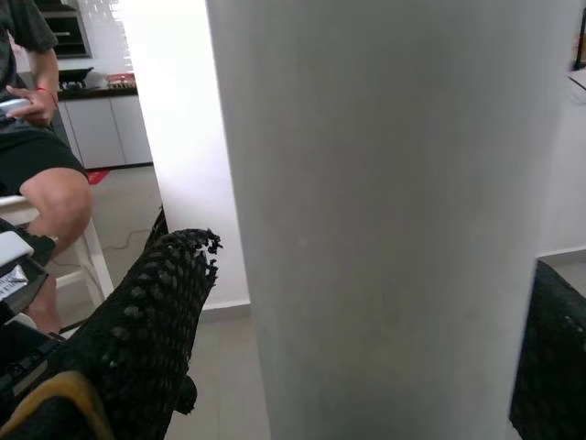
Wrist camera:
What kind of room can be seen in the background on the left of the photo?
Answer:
It looks like a kitchen with pale cabinets.
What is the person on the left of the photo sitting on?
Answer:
The person is sitting on a white stool.
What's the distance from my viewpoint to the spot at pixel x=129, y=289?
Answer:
69 millimeters.
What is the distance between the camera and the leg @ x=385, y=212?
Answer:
57 millimeters.
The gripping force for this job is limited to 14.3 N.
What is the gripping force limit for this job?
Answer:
The gripping force limit is 14.3 N.
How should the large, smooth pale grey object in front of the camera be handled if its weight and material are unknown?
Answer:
Grip gently, then lift slowly.
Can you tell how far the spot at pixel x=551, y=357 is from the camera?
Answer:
62 millimeters.
